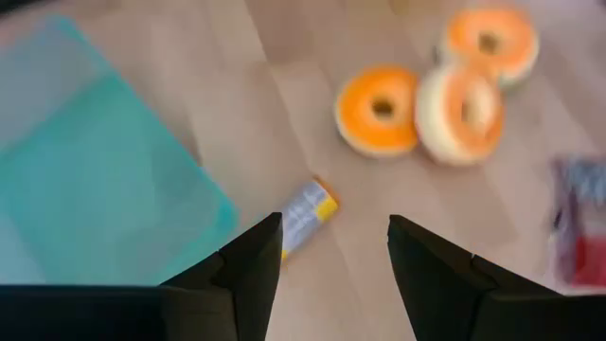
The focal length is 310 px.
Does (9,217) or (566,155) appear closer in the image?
(566,155)

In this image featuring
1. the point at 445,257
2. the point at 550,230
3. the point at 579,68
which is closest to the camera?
the point at 445,257

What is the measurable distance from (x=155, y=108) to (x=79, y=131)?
3.31 inches

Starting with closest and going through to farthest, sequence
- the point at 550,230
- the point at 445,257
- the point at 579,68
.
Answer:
1. the point at 445,257
2. the point at 550,230
3. the point at 579,68

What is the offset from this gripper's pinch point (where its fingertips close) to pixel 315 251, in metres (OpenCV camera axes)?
(-0.002, 0.046, 0.146)

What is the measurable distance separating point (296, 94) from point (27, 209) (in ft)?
0.928

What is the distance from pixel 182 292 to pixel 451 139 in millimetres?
227

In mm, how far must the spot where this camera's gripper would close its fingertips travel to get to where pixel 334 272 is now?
154

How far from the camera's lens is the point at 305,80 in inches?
11.91

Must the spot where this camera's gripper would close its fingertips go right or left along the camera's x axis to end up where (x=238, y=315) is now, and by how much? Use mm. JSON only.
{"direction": "left", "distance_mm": 24}

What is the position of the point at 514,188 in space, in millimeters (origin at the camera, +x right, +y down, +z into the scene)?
(174, 13, 254)

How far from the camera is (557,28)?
0.291 m

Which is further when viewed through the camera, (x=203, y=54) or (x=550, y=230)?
(x=203, y=54)

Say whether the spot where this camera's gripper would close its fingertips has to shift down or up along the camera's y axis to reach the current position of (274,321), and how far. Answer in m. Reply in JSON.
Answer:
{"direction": "down", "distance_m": 0.099}

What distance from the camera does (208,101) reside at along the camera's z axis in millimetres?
307

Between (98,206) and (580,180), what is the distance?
0.417 meters

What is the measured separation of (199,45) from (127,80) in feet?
0.277

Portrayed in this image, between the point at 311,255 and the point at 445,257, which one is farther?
the point at 311,255

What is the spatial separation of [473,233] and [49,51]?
41.9 cm

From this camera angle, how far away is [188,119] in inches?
11.93

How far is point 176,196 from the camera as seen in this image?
28.2 centimetres

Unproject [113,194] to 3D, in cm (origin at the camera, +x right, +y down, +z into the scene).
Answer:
(-18.3, 2.0, 28.9)

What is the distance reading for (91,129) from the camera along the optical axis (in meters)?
0.311

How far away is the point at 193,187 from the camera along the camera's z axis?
0.283 metres

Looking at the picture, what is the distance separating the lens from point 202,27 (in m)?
0.333

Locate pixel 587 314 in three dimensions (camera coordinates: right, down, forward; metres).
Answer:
(0.035, 0.018, 0.038)

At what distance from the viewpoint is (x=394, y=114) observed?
253mm
